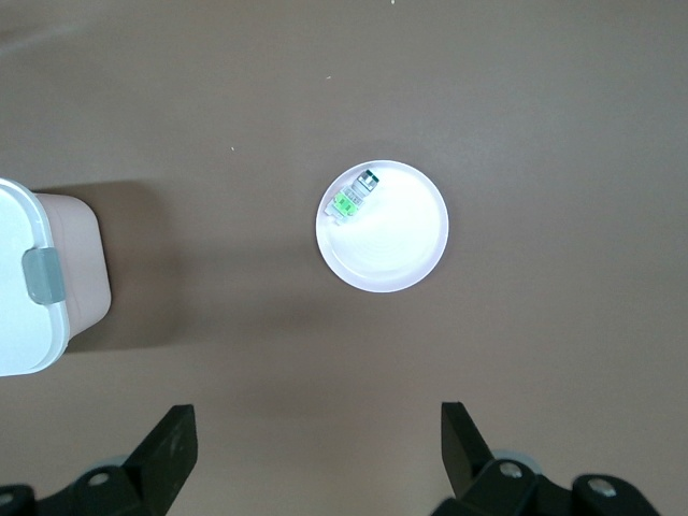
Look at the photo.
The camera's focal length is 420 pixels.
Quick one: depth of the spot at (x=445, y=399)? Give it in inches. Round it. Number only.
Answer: 25
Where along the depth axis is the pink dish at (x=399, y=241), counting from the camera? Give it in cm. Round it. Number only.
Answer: 60
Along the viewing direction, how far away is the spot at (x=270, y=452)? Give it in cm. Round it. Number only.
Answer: 67
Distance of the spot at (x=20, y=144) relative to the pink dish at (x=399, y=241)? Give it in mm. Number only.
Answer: 582
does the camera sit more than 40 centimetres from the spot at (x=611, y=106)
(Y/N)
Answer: Y.
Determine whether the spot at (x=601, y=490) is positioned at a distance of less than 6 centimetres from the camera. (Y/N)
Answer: N.
